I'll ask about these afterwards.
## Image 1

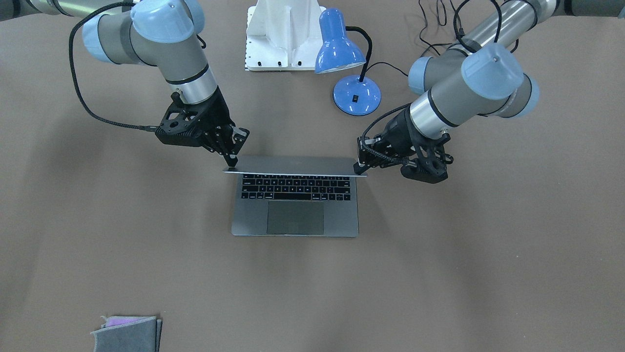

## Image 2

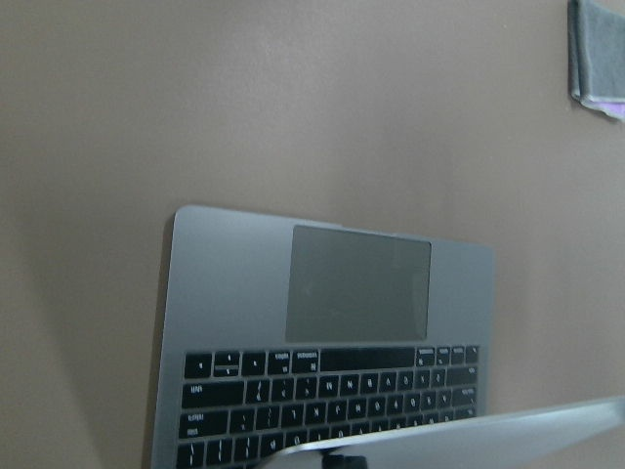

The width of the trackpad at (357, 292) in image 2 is 3.4 in.
